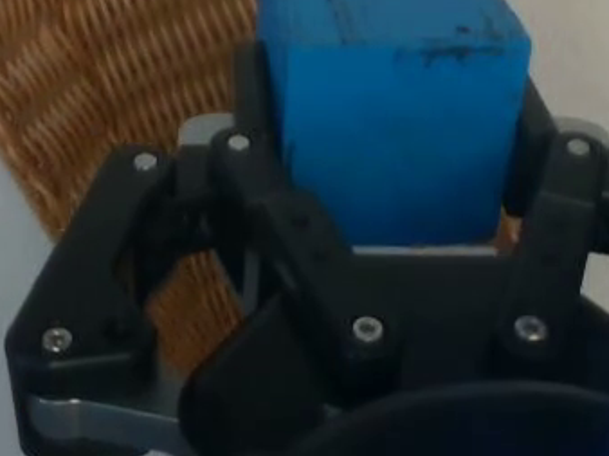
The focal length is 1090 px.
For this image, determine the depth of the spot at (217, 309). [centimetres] Roughly 51 cm.
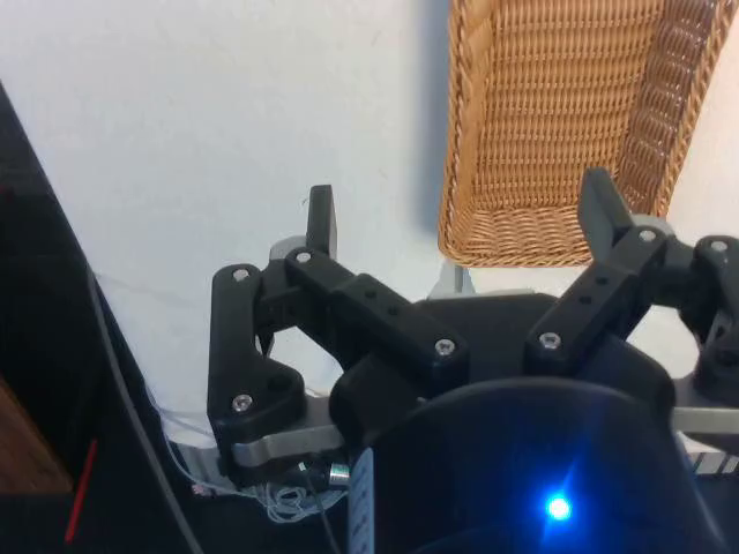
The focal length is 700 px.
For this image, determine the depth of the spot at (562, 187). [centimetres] Roughly 64 cm.
